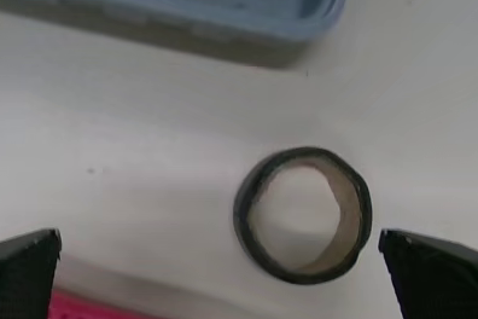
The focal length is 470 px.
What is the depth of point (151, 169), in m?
0.132
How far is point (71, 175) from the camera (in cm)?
12.9
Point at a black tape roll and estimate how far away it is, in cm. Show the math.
Pixel: (344, 192)
Edge pixels: (263, 267), (346, 163)
Size in pixels = √((346 − 263)² + (267 − 163)²) = 133 px
True size ≈ 3.9 cm
Distance from the camera = focal length × true size / size in pixels = 470 × 3.9 / 133 = 13.8 cm
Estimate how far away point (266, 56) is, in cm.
13.3
